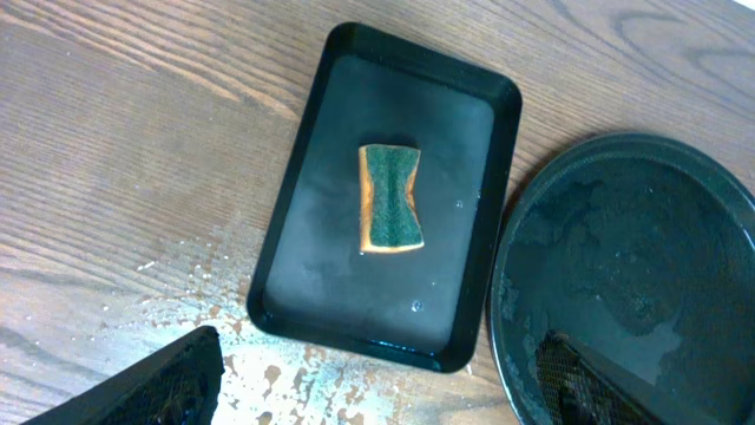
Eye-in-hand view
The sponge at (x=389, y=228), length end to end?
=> Roughly 3.6 inches at its longest.
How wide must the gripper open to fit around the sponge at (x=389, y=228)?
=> About 1.8 inches.
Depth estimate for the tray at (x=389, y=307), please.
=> Somewhere near 13.5 inches.
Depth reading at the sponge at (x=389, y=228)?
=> 12.7 inches.
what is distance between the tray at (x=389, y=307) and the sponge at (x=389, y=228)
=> Just about 2.9 inches.
